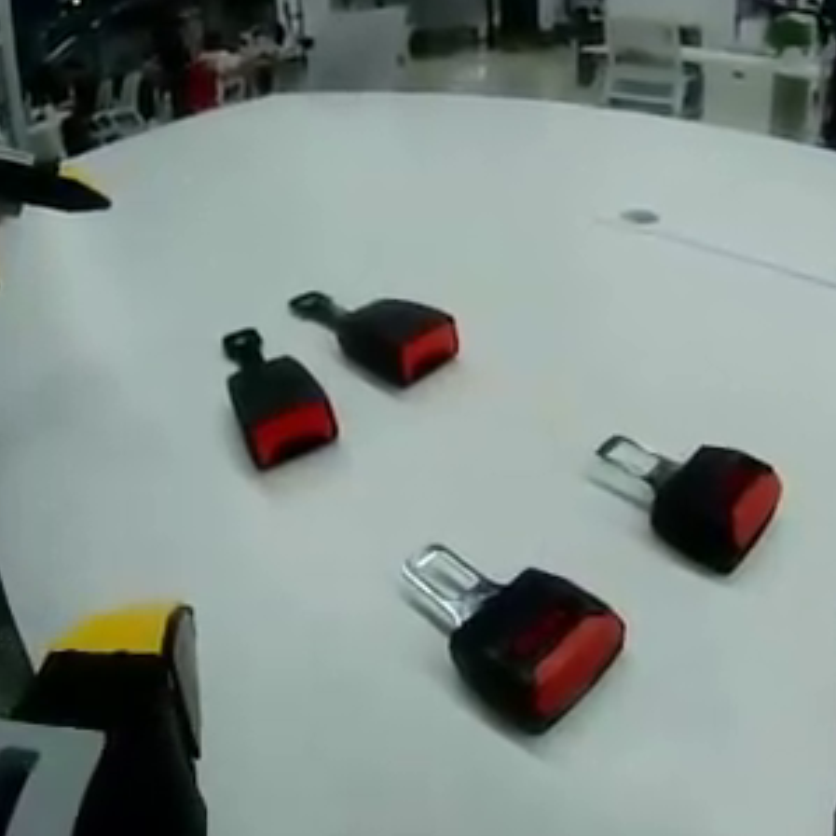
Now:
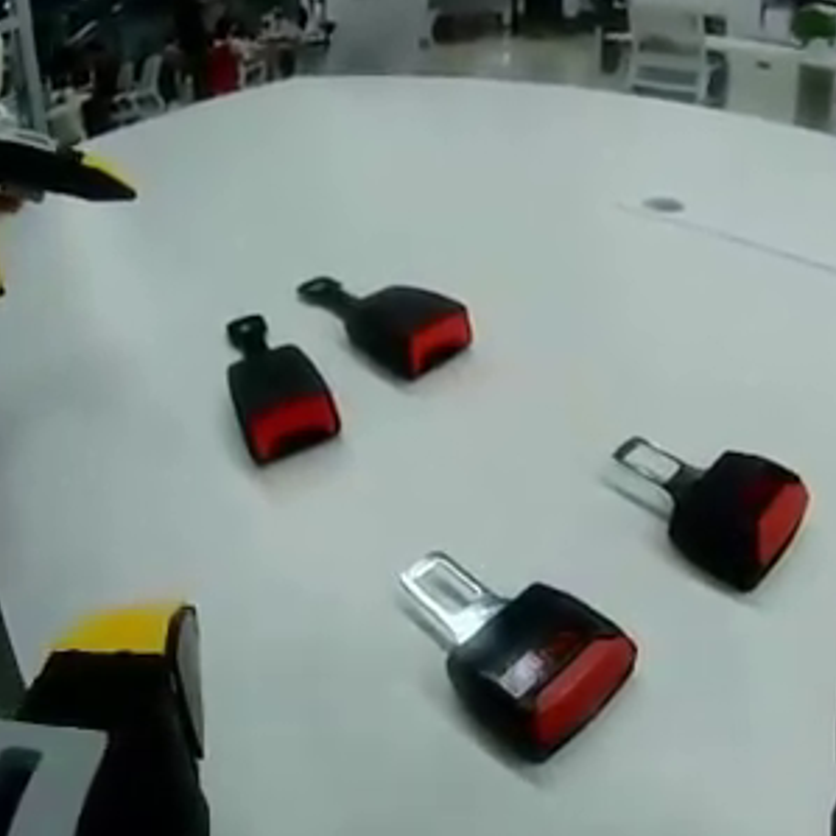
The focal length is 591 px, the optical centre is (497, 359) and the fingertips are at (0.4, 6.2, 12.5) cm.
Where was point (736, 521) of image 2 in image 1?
[714, 510]
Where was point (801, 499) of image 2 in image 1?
[774, 488]
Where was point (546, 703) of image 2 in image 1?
[543, 677]
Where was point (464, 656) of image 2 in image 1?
[464, 637]
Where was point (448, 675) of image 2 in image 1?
[450, 656]
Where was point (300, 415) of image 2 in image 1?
[299, 422]
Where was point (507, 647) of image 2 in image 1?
[504, 627]
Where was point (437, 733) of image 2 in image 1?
[439, 711]
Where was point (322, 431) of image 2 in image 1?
[321, 437]
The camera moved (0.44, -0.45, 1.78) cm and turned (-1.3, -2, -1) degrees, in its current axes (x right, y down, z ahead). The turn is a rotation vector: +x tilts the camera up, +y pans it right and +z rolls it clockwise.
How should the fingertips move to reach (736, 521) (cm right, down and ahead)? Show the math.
Same point in image 1: (714, 510)
Lens distortion: too large to triangulate
Depth by eye ≈ 21.7 cm
Right of the camera ≈ 9.6 cm
Down from the camera ≈ 6.5 cm
Offset = (right, down, depth) - fingertips = (9.6, 6.5, 21.7) - (0.4, 6.2, 12.5) = (9.2, 0.3, 9.2) cm
Between the fingers? no
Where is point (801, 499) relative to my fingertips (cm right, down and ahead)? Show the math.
Same point in image 1: (774, 488)
Lens distortion: too large to triangulate
Depth by eye ≈ 22.9 cm
Right of the camera ≈ 13.3 cm
Down from the camera ≈ 6.1 cm
Offset = (right, down, depth) - fingertips = (13.3, 6.1, 22.9) - (0.4, 6.2, 12.5) = (12.9, -0.1, 10.4) cm
Between the fingers? no
